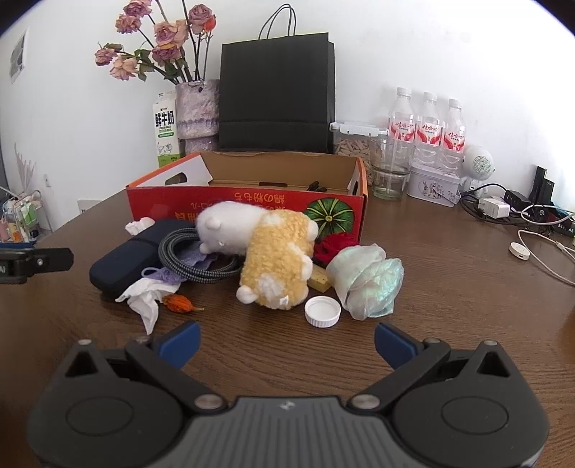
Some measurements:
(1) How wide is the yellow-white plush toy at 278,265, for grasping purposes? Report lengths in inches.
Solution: 2.2 inches
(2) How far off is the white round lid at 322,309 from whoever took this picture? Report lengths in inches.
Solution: 8.8 inches
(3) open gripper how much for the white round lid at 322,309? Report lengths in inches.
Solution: 1.2 inches
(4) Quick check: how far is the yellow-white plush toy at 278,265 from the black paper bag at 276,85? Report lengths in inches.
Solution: 18.0 inches
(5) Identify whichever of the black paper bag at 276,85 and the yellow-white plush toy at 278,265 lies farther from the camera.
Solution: the black paper bag
